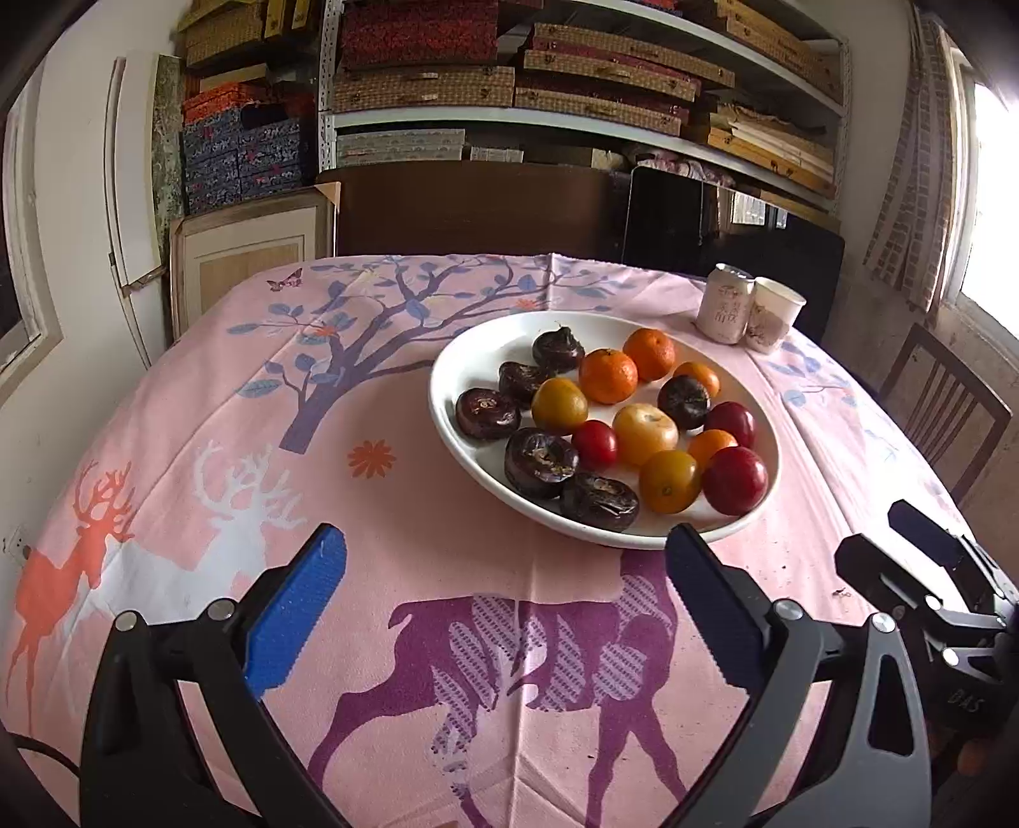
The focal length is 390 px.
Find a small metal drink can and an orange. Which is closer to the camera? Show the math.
Small metal drink can: at (726, 303), depth ≈ 39.5 cm
Orange: at (606, 375), depth ≈ 27.4 cm
Comparison: 27.4 < 39.5
Closer: orange
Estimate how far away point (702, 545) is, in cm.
9.1
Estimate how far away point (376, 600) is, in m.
0.169
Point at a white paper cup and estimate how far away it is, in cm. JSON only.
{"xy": [776, 303], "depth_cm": 37.1}
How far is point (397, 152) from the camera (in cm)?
94.1
